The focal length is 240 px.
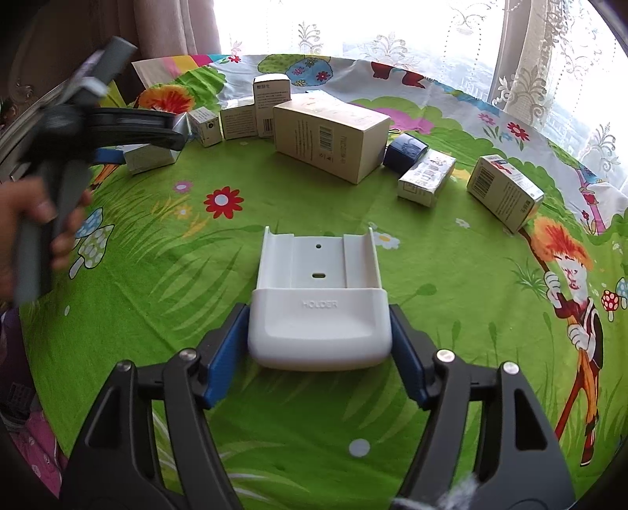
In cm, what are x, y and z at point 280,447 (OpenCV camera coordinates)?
(-1.7, 9.3, 8.0)

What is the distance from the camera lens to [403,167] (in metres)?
0.20

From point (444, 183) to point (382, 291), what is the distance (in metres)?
0.15

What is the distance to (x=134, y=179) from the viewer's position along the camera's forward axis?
0.22 meters

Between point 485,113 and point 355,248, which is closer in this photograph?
point 355,248

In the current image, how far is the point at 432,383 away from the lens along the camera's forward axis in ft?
0.21

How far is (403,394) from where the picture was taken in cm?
9.6

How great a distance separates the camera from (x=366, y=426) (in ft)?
0.28

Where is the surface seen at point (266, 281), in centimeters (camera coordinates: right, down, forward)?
(-2.6, 1.9, 12.1)

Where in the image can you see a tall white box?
[272, 104]

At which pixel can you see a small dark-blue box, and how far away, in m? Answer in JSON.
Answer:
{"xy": [404, 150], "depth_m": 0.196}

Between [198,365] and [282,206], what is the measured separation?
0.13m

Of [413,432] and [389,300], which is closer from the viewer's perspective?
[413,432]

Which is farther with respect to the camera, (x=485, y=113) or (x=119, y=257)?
(x=485, y=113)

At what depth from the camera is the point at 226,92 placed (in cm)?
37.0

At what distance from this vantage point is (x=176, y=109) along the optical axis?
0.32 m

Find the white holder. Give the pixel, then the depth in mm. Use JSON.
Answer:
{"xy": [319, 310], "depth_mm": 99}

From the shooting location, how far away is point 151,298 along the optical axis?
127 mm

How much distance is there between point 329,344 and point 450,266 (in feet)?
0.34

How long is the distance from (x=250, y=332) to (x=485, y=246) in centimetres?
17.4
